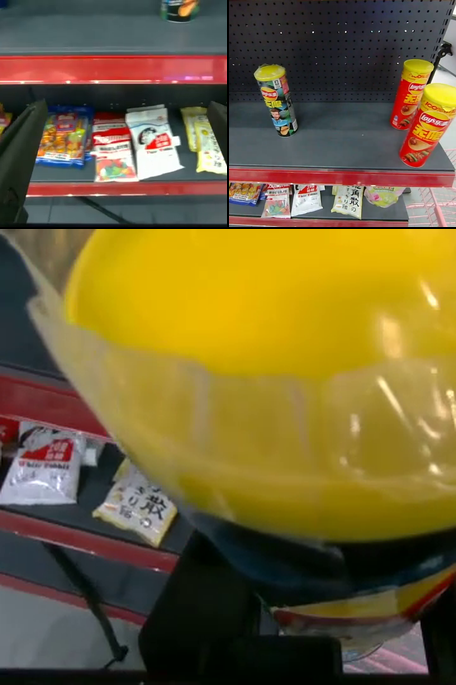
**Question:** What depth does the camera see point (63, 460) at? (Unit: cm)
**Answer:** 79.1 cm

**Question:** What depth does the camera see point (2, 272) at? (Unit: cm)
**Answer:** 45.9 cm

**Question:** What depth does the camera see point (23, 451) at? (Unit: cm)
**Answer:** 80.9 cm

**Question:** What depth does the camera see point (94, 484) at? (Unit: cm)
**Answer:** 80.2 cm

**Question:** What depth does the camera see point (87, 617) at? (Unit: cm)
**Answer:** 115.6 cm

**Question:** What depth does the camera see point (163, 542) at? (Unit: cm)
**Answer:** 73.0 cm

